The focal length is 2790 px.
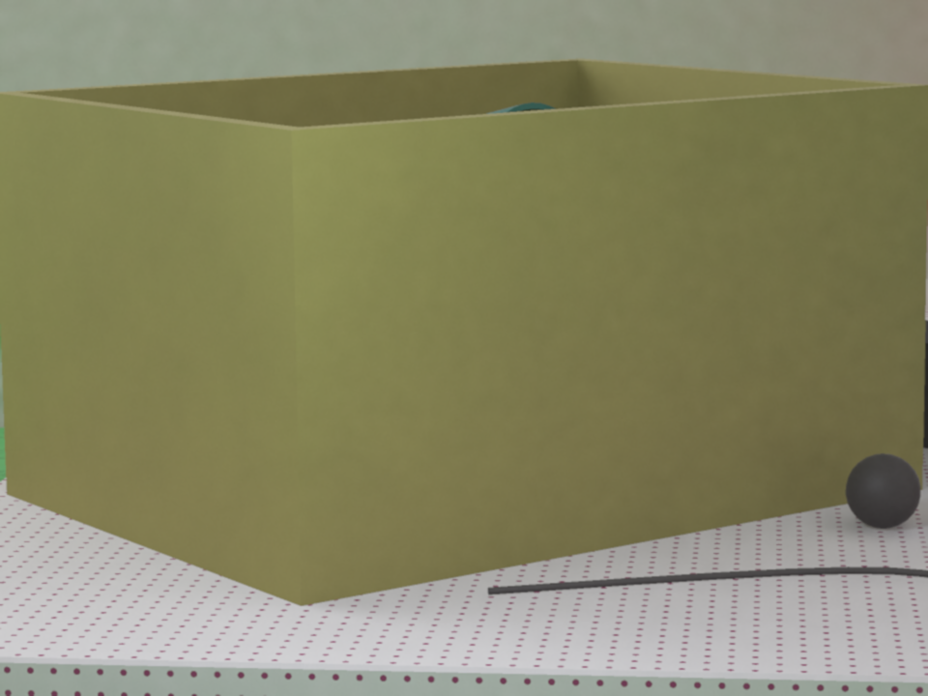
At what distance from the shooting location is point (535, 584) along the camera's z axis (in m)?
1.310

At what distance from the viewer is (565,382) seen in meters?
1.364

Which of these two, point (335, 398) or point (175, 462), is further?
point (175, 462)

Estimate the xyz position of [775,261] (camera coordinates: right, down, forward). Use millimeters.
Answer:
(160, -44, 1434)

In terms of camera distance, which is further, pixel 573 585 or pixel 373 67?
pixel 373 67

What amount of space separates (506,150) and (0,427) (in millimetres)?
4029

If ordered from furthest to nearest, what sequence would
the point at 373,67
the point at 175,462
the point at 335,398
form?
1. the point at 373,67
2. the point at 175,462
3. the point at 335,398

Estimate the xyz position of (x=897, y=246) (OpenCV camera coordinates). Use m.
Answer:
(0.230, -0.054, 1.484)

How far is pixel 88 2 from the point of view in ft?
17.124

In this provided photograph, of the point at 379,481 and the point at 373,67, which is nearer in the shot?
the point at 379,481

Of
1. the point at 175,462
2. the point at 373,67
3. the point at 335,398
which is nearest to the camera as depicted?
the point at 335,398

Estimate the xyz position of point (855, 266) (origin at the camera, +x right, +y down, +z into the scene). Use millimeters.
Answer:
(206, -43, 1468)

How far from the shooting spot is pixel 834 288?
4.793 ft

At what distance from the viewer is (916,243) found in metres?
1.492

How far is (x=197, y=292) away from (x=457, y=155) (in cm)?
14.3

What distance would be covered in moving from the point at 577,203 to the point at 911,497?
0.765 feet

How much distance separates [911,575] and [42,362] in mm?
471

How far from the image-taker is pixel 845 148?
1.452m

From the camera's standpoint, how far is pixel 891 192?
58.11 inches

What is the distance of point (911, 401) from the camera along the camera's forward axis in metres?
1.505

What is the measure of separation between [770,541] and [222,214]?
32.6cm

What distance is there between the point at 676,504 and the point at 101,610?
307 mm

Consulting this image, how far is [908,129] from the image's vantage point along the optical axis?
1477 mm
